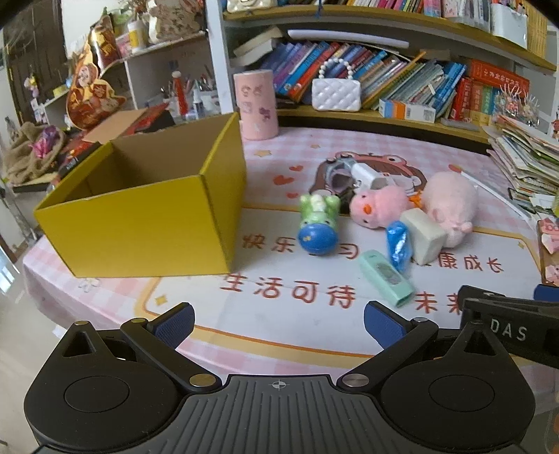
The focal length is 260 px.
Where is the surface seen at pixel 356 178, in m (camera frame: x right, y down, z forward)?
(0.109, -0.090, 0.359)

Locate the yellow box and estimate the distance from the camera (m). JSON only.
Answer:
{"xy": [139, 223], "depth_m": 0.232}

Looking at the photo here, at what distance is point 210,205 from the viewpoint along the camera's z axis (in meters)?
0.220

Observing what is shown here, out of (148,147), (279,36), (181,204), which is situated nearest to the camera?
(181,204)

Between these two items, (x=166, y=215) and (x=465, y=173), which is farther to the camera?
(x=465, y=173)

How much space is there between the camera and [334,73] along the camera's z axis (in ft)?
1.890

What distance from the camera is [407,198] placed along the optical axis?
28.7 cm

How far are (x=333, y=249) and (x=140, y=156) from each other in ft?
1.189

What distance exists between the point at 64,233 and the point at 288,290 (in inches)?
10.89

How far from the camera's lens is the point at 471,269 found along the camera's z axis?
0.830ft

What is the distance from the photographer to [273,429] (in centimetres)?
4.4

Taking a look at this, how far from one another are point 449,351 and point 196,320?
0.225 m

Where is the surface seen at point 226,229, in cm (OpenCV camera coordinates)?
(-5.7, -1.2, 27.1)

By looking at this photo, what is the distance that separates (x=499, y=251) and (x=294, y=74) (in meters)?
0.652

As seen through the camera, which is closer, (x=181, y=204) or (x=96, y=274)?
(x=181, y=204)

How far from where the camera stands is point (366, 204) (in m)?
0.297

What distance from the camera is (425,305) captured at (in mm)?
228

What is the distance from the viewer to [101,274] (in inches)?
11.17
